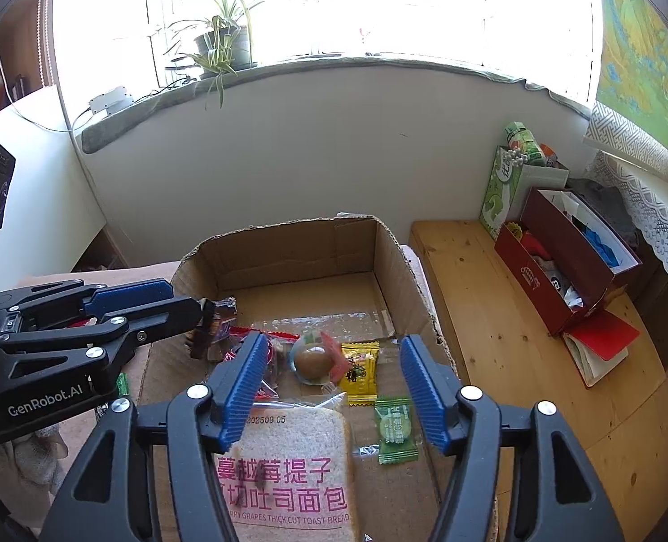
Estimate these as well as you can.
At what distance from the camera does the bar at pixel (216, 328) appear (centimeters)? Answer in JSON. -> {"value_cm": 15.3}
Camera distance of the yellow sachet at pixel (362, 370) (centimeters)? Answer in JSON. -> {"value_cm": 18.0}
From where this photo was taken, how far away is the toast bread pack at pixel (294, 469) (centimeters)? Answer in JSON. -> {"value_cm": 10.4}
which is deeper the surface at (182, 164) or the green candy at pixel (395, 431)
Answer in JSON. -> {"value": "surface at (182, 164)"}
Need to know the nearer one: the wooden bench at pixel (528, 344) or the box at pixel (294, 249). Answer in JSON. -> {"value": "box"}
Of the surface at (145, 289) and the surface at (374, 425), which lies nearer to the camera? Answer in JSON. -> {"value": "surface at (145, 289)"}
